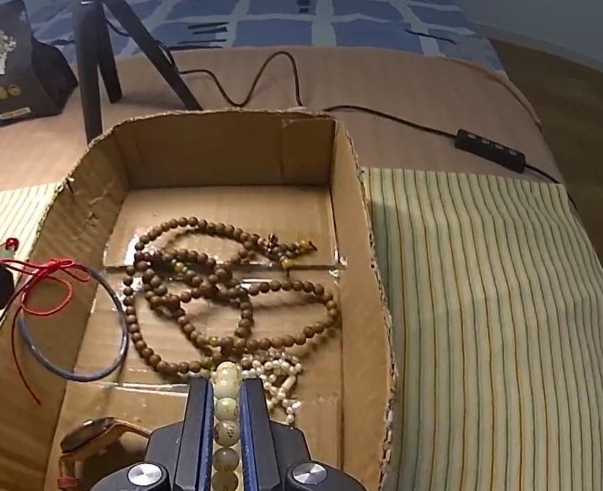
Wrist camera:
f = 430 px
Need to know how much deeper point (x=74, y=87) is than point (x=322, y=306). [cm] 19.9
how far away is point (x=529, y=321) from the camera in this shot
[cm] 24.0
Measure the straight-line distance from point (x=117, y=304) to point (x=74, y=87). [cm] 35.0
what is distance of point (x=227, y=395) to the camera
[cm] 11.5
Say which is more distant from the camera: point (x=479, y=317) or point (x=552, y=229). point (x=552, y=229)
what depth is point (x=117, y=304) at
[cm] 23.8
